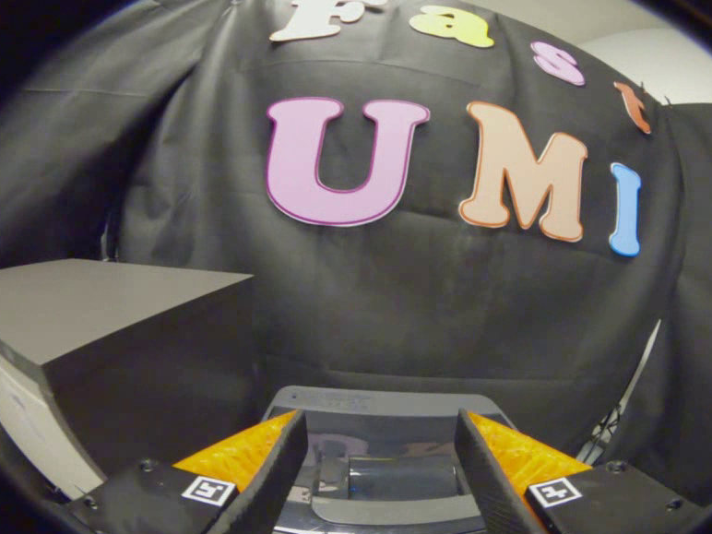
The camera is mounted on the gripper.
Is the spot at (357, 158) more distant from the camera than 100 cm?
No.
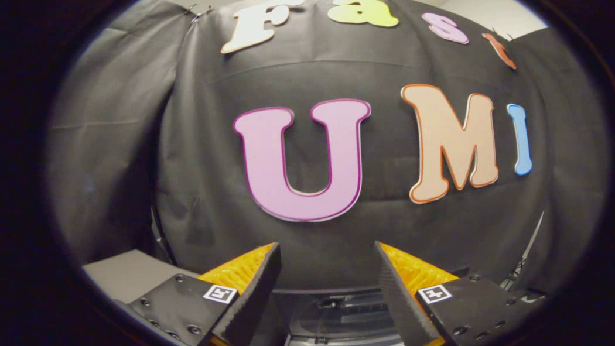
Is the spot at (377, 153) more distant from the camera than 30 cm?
Yes.
